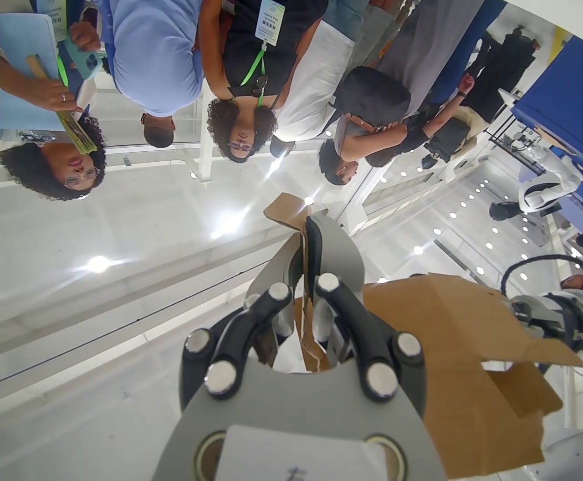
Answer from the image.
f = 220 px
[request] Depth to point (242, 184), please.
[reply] ~4.88 meters
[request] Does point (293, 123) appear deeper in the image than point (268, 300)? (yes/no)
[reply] yes
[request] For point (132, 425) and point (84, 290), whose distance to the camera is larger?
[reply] point (84, 290)
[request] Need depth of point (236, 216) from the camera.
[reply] ~4.83 meters
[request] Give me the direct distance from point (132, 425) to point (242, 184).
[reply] ~4.65 meters
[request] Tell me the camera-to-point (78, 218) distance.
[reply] ~3.26 meters
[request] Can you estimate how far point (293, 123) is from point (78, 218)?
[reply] ~4.15 meters
